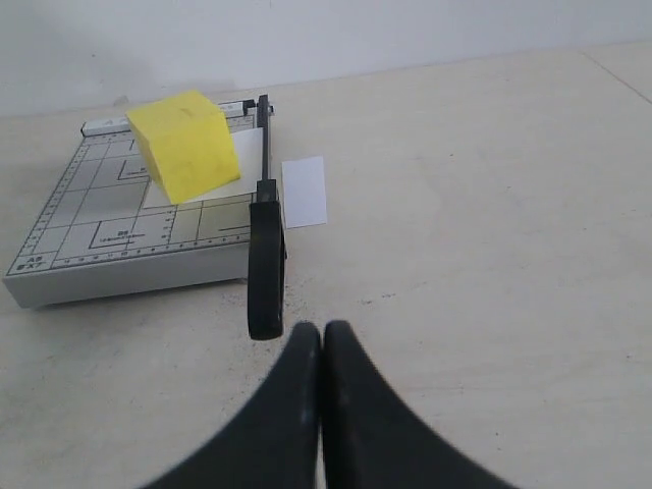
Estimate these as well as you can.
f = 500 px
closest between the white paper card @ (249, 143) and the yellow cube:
The yellow cube.
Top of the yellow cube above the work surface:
96 mm.
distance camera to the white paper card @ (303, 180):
470 mm.
